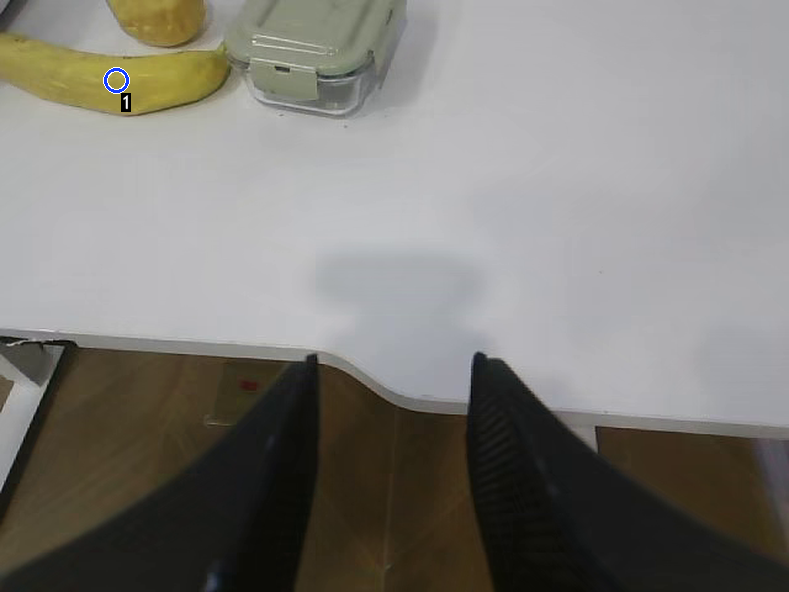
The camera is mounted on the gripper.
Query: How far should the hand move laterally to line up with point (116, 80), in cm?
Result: left 18.3 centimeters
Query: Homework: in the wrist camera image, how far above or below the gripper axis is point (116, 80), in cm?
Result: up 2.0 centimeters
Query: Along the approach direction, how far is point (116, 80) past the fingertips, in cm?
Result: 34.3 centimeters
